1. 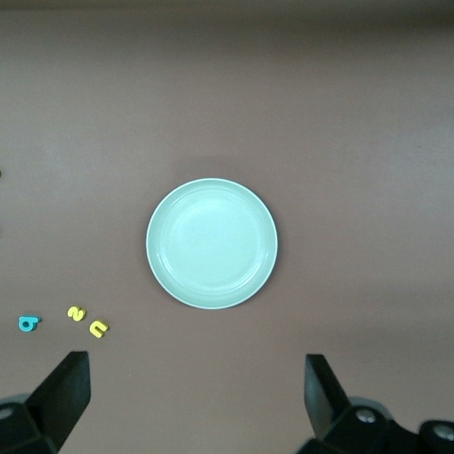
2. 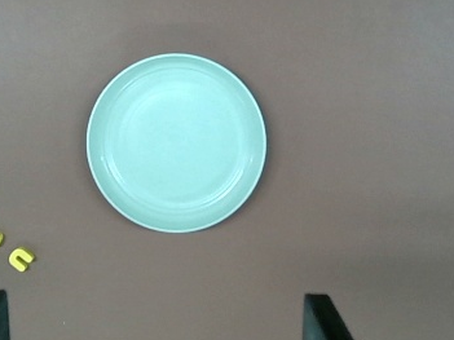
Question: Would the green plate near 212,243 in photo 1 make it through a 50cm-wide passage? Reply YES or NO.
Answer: YES

